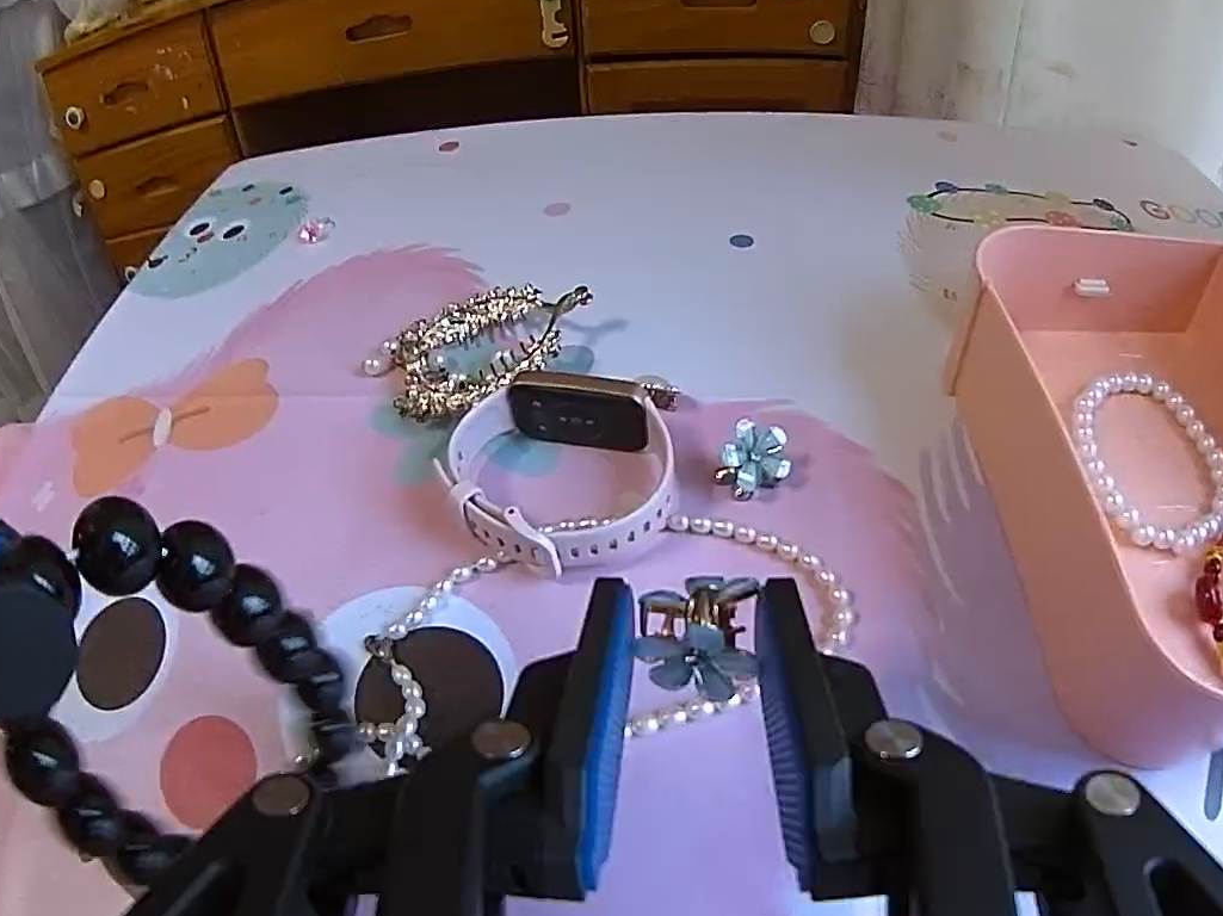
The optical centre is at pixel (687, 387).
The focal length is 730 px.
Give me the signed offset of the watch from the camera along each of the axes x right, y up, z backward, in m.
(-0.042, 0.000, -0.218)
